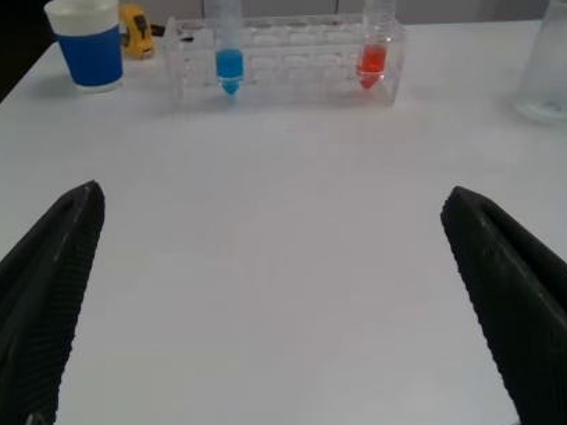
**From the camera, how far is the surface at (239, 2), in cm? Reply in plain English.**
In this image, the depth of the surface at (239, 2) is roughly 42.9 centimetres.

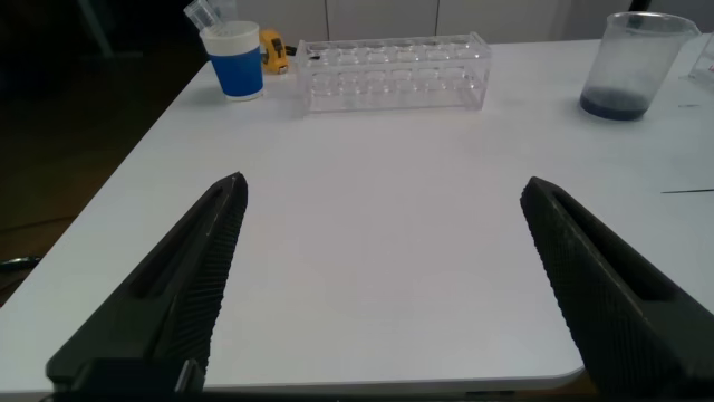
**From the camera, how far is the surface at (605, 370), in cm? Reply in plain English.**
In this image, the depth of the surface at (605, 370) is roughly 7.7 centimetres.

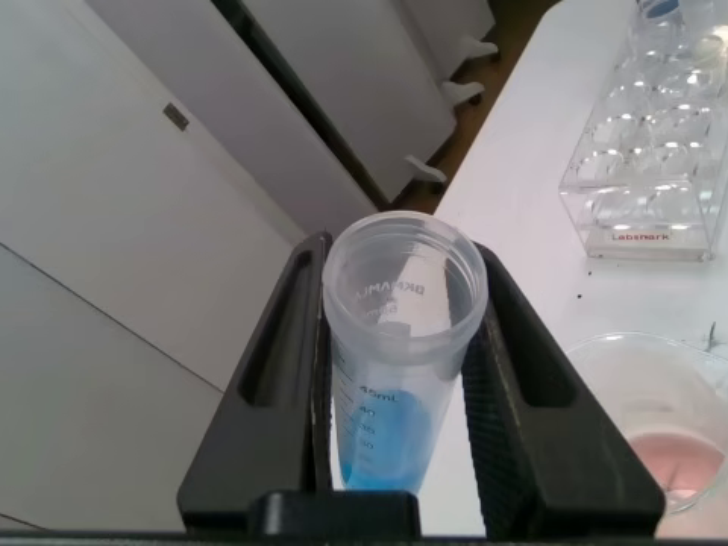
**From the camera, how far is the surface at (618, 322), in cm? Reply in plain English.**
In this image, the depth of the surface at (618, 322) is roughly 33.1 centimetres.

